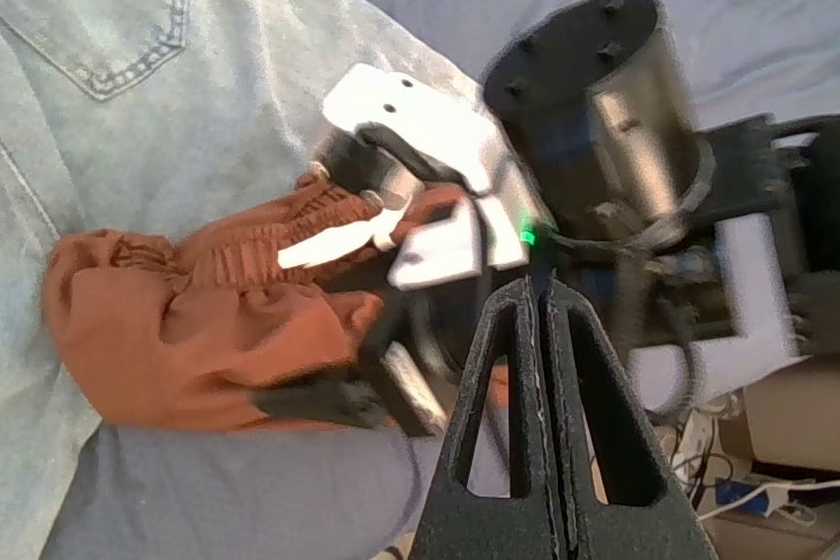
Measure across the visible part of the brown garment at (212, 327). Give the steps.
Real span ≈ 12.3 cm
Endpoints: (208, 225), (217, 429)
Span in the image = sqrt((217 - 208)^2 + (429 - 225)^2) = 204 px
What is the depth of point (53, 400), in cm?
35.7
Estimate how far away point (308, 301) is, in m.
0.351
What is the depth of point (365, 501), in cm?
50.5
